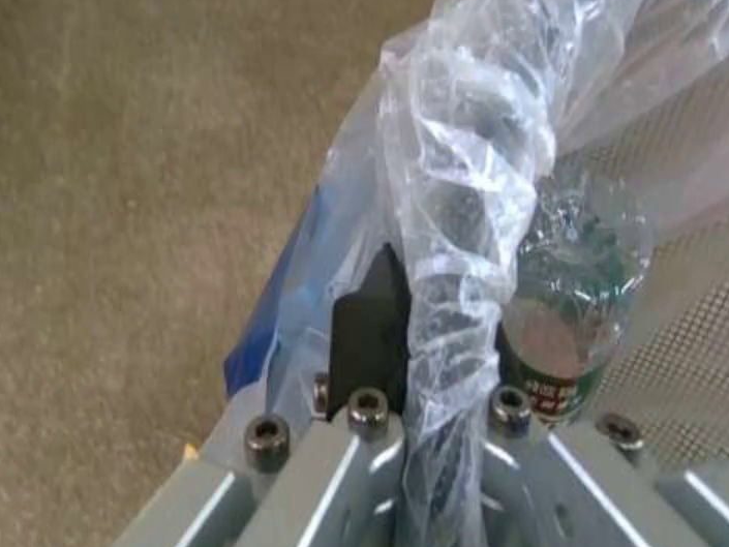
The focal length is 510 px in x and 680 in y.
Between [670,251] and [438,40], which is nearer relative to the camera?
[438,40]

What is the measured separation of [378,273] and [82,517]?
30.6 centimetres

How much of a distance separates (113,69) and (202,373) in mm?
263

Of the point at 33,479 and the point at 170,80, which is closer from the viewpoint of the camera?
the point at 33,479

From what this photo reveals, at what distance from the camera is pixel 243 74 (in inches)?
21.33

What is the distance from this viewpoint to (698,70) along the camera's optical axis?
6.16 inches

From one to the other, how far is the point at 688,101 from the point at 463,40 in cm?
8.7

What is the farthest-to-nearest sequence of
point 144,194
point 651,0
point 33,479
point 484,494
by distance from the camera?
point 144,194 → point 33,479 → point 651,0 → point 484,494

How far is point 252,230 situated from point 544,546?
40.0 centimetres

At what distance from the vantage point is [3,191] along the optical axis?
414 millimetres

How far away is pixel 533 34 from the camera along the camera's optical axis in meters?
0.129

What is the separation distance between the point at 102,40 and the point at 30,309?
0.774 feet

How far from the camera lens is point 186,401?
1.260 feet

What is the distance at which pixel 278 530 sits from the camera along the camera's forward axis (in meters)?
0.075

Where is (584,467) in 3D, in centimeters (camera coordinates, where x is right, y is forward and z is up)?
(3.7, 8.4, -2.5)

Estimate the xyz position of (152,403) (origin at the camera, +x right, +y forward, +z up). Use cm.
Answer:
(-16.0, 37.6, -7.4)

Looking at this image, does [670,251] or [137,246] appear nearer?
[670,251]

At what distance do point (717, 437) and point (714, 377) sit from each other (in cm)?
2.0

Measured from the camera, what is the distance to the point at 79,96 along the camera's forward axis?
1.553ft

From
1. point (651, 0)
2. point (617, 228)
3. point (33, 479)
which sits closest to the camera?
point (651, 0)

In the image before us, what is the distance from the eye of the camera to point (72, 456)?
34.6cm

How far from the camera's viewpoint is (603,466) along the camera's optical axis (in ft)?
0.275

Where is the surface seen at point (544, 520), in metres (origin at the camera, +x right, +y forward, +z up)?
(0.034, 0.093, -0.035)
